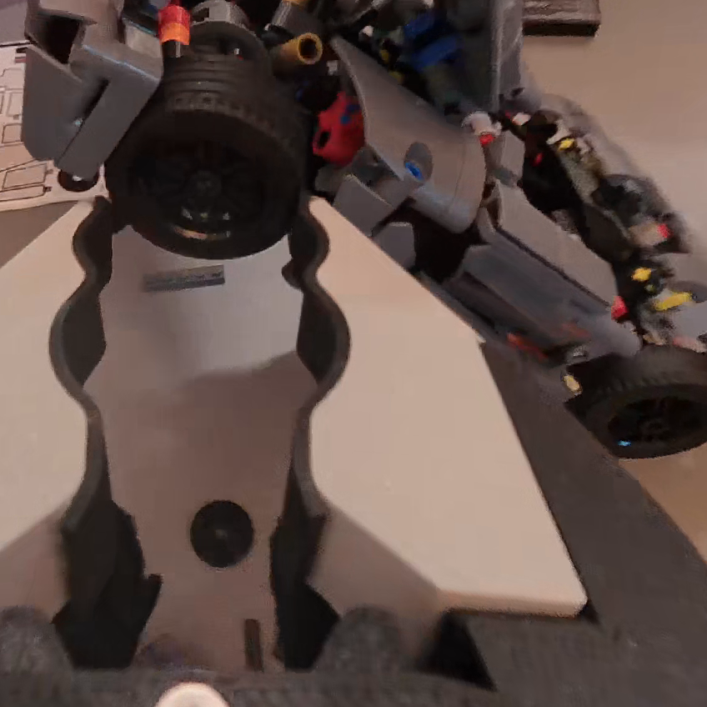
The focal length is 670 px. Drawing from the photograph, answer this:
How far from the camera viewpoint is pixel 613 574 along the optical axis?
0.07 meters

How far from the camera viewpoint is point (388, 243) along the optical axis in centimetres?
16.1

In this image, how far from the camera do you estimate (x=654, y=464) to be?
0.29m

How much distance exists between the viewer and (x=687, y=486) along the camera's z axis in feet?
0.94

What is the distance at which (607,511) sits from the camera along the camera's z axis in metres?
0.08

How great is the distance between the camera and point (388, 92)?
152 millimetres

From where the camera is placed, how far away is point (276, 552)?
0.26 metres
